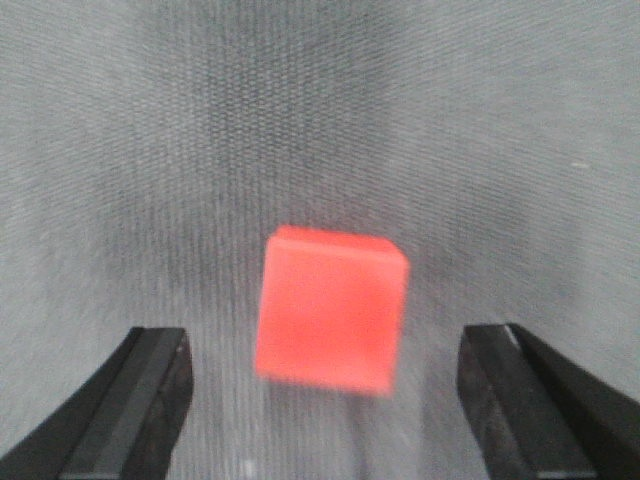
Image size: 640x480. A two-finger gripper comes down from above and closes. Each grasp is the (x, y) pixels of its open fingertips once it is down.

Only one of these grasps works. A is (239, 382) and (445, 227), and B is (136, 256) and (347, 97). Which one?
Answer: A

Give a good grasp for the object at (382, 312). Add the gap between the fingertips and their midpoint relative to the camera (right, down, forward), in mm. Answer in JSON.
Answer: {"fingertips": [[230, 279], [422, 304]], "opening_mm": 58, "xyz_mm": [2, 20, 148]}

